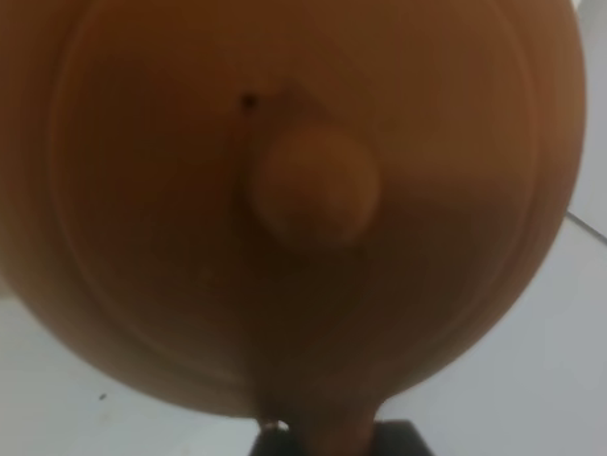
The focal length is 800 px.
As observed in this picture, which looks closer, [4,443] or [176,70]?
[176,70]

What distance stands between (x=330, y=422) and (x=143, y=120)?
1.89 inches

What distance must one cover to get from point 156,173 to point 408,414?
1.865ft

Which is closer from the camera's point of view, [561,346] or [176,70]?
[176,70]

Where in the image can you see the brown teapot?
(273, 163)

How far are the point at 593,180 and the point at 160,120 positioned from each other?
1.402ft

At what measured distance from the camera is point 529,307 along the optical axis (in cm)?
53.3

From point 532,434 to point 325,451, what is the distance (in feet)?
1.582

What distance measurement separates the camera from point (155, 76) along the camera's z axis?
9.7 cm

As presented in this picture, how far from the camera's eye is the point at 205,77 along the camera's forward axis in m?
0.097

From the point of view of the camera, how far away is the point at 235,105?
0.321 feet

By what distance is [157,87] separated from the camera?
98mm

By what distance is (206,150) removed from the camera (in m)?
0.099

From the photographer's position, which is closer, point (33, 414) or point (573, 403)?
point (33, 414)

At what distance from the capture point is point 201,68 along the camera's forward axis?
97mm

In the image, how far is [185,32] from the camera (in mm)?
96

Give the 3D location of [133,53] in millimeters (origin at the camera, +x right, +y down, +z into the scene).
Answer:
(-20, -21, 97)

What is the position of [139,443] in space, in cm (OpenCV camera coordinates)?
(-7.4, 9.6, 35.8)
